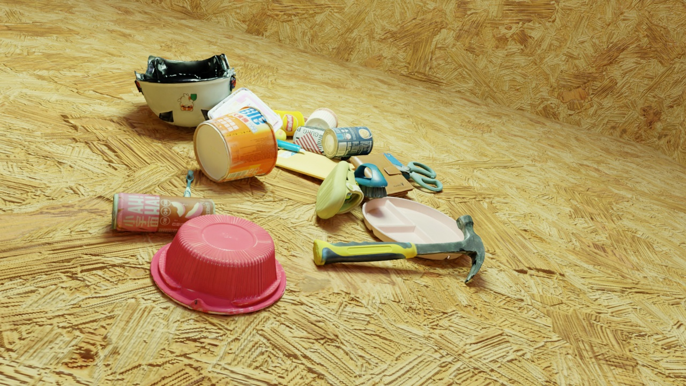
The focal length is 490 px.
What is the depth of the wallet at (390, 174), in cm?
117.2
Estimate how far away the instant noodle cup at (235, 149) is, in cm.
99.0
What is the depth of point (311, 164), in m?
1.171
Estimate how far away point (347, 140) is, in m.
1.200
